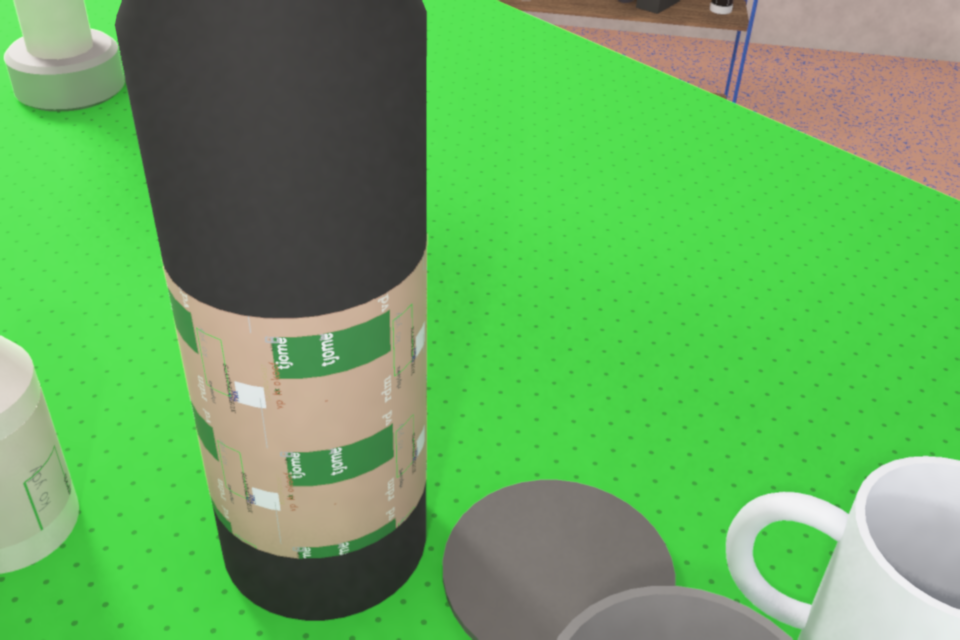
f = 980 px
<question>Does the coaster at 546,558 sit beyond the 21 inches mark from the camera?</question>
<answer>No</answer>
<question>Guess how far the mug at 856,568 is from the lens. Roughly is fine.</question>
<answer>13 inches</answer>
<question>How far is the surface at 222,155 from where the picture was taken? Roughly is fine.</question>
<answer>10 inches</answer>
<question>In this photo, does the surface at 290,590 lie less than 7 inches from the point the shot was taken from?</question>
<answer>No</answer>
